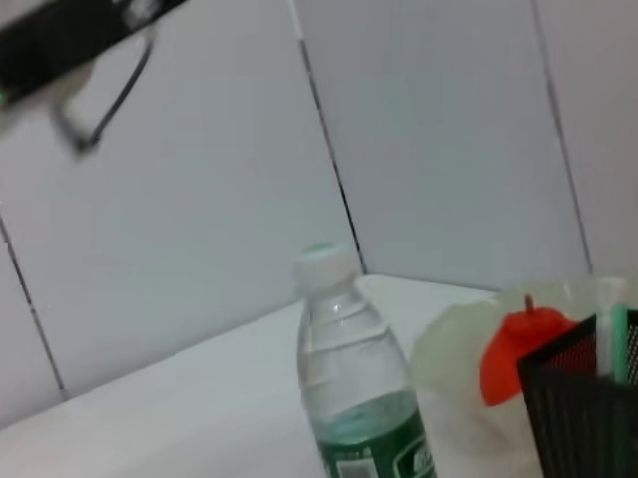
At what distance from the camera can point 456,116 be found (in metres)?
0.799

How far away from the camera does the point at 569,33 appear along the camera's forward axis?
0.640m

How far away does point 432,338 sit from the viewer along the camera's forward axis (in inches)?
24.01

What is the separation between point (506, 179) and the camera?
2.519 ft

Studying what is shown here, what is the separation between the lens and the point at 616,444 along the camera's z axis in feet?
1.117

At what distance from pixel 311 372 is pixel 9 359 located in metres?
0.574

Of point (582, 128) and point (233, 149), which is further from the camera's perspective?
point (233, 149)

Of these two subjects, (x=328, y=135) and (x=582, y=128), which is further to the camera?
(x=328, y=135)

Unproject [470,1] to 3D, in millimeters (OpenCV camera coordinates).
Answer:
(140, -220, 727)

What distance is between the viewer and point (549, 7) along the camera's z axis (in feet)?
2.130

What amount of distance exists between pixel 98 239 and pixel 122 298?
0.241 ft

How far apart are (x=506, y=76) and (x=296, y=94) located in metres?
0.351

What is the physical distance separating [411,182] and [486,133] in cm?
15.5

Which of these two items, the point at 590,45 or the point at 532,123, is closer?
the point at 590,45

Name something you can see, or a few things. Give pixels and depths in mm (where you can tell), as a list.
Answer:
- orange (520, 348)
- pale fruit plate (455, 340): 612 mm

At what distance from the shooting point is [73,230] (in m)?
0.900

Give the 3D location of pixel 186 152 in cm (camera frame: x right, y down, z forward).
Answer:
(-15.8, -10.4, 94.8)

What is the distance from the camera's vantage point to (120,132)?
913 mm
